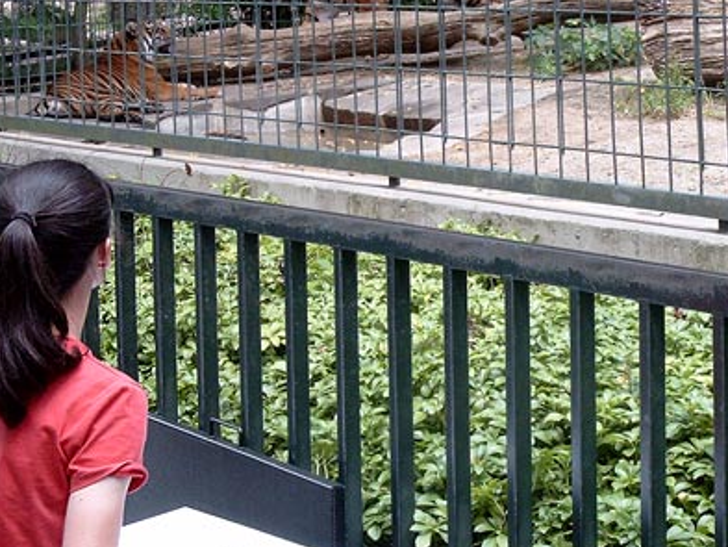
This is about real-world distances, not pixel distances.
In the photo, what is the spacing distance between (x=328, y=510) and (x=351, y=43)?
4.12 meters

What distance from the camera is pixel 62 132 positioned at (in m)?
9.19

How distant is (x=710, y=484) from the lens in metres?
4.21

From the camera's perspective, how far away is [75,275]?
307 centimetres

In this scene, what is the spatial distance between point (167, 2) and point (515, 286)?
16.1ft

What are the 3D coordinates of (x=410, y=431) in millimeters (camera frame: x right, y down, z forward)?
(100, 341, 4130)

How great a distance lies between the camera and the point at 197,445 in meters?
4.31

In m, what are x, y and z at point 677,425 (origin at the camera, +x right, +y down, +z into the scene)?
(0.75, 0.36, 4.54)

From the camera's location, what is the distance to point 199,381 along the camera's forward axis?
4584 millimetres

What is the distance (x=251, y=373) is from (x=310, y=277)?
7.29 ft

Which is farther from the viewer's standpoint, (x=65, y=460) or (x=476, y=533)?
(x=476, y=533)

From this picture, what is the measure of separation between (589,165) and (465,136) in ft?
1.69

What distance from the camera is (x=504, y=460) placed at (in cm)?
434

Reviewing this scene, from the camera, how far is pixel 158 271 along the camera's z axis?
15.4ft

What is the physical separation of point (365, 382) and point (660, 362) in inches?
69.0

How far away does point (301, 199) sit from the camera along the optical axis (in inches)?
305

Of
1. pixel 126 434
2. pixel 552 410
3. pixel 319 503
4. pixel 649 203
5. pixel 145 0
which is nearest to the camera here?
pixel 126 434

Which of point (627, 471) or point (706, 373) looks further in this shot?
point (706, 373)

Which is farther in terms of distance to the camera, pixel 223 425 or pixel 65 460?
pixel 223 425

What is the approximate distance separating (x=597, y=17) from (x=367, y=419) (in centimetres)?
261

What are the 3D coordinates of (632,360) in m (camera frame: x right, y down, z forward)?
(0.72, 0.23, 5.12)

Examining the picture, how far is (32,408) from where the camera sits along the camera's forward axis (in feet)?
9.78

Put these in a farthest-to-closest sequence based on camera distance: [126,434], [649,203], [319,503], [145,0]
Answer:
[145,0]
[649,203]
[319,503]
[126,434]
